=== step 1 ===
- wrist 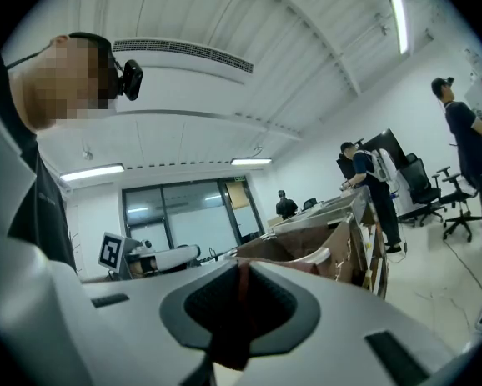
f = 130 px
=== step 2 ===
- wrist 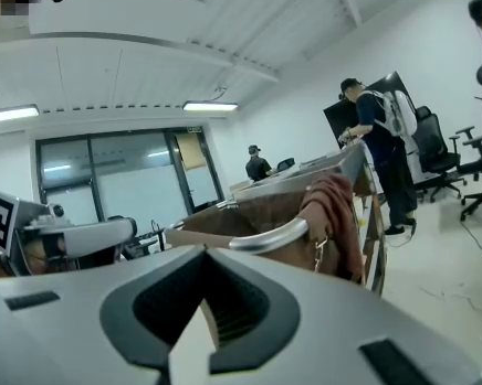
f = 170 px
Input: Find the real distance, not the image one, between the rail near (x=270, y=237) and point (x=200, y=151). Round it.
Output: Around 3.7 meters
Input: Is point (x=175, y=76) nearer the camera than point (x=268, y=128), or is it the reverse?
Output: Point (x=175, y=76)
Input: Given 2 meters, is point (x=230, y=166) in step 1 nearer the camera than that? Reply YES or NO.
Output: NO
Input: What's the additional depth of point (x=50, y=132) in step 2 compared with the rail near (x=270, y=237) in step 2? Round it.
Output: Around 1.3 meters
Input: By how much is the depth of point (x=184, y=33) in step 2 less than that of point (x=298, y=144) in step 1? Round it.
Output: 2.2 meters
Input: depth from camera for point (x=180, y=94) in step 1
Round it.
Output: Around 1.1 meters
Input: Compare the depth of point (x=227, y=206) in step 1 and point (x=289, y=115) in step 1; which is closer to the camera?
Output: Point (x=289, y=115) in step 1
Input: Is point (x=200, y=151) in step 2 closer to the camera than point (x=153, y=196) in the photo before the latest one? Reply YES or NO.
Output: NO
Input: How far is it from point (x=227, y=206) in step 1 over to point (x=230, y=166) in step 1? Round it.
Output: Around 1.2 meters
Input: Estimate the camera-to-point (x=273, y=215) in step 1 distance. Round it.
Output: Around 3.7 meters
